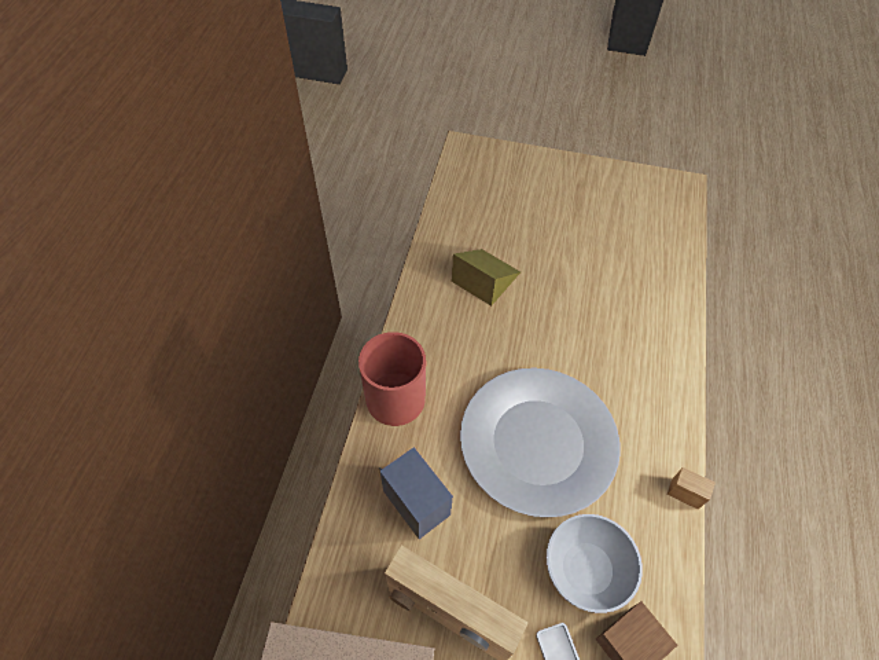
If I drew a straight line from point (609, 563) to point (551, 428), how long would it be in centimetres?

19.6 cm

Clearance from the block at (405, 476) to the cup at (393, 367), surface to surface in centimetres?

6.7 cm

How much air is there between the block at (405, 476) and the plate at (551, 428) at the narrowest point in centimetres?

5.2 cm

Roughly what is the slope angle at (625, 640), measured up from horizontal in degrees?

0°

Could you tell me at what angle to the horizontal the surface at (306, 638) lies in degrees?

0°

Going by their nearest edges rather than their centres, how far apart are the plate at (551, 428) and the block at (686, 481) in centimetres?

7.5 cm

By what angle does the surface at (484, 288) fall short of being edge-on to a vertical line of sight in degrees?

0°

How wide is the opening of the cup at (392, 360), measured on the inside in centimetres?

8.2 cm

